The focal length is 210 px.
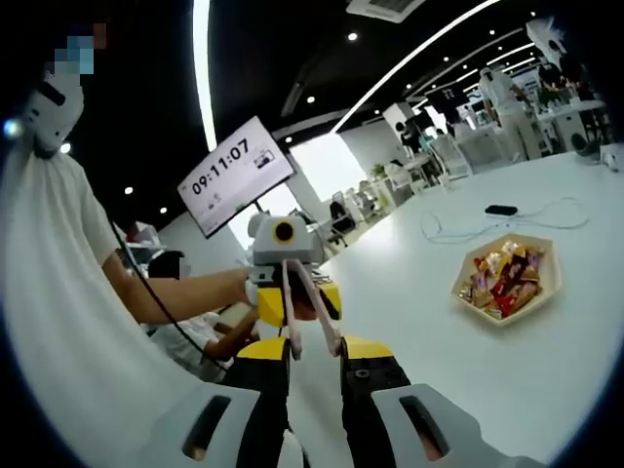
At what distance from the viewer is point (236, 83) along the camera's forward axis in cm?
207.5

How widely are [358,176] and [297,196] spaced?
1.69m

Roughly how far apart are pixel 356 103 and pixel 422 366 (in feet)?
16.66

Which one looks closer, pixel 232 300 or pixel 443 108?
pixel 232 300

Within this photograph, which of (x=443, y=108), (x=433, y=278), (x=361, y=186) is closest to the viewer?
(x=433, y=278)

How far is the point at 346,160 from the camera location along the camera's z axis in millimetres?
5181

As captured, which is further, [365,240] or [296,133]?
[296,133]

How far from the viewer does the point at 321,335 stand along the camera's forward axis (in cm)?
43.1

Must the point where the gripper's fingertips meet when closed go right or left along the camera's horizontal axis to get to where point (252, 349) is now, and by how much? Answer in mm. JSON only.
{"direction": "left", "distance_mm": 44}

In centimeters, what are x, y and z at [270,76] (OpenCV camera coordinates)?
(-67.0, -245.2, 228.2)

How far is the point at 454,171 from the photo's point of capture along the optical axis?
1.81 m

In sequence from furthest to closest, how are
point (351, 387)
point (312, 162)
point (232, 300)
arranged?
point (312, 162) → point (232, 300) → point (351, 387)

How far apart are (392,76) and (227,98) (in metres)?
3.78

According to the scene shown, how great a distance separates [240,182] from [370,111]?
577.1 centimetres

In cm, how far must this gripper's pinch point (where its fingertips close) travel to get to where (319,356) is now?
29.3

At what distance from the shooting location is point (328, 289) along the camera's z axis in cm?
17.7

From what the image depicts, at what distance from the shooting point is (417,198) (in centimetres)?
103.8

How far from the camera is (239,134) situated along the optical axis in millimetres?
822

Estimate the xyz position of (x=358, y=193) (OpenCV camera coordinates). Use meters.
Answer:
(0.956, -1.087, 4.496)

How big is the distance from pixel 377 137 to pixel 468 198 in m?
5.49

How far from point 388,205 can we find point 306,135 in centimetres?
289.5

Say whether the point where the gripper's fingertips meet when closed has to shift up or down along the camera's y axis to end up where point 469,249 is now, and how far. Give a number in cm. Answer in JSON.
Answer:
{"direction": "up", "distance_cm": 3.9}

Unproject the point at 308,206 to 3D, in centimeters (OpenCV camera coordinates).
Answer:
(-17.5, -86.9, 498.9)

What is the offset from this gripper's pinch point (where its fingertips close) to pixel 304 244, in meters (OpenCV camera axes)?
(-0.025, -0.052, 0.130)

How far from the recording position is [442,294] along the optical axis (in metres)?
0.32

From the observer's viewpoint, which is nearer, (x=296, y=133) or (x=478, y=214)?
(x=478, y=214)

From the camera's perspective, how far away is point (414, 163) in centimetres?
335.6
